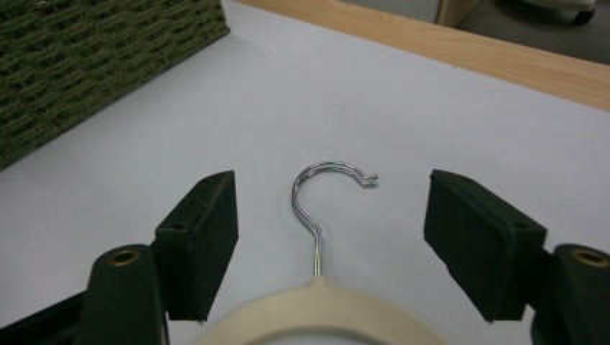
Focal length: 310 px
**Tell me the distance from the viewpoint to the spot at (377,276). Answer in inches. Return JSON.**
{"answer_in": 6.3}

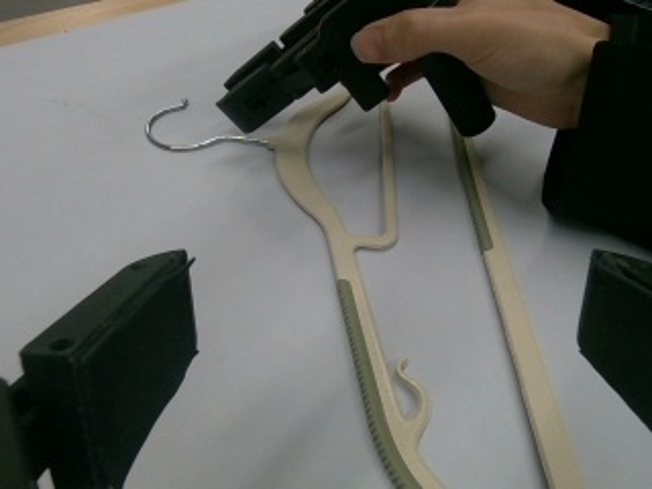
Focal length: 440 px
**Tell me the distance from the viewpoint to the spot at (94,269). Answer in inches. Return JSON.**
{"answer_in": 8.0}

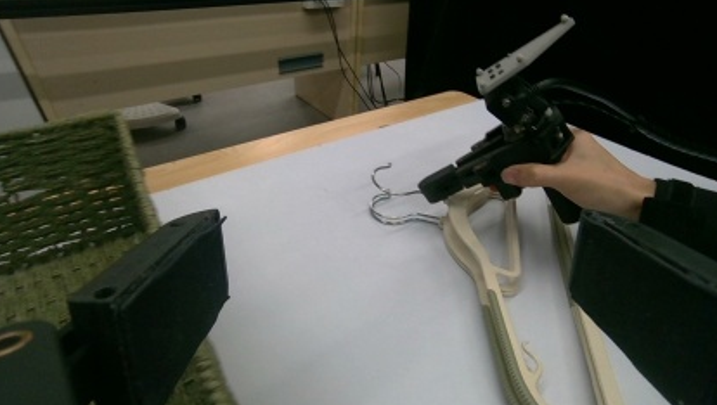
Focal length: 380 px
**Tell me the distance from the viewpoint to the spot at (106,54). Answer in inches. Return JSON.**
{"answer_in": 46.8}

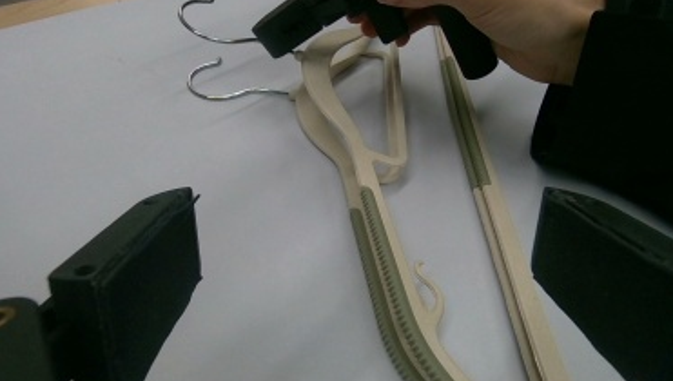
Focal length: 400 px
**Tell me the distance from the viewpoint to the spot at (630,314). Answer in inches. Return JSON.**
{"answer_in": 2.9}

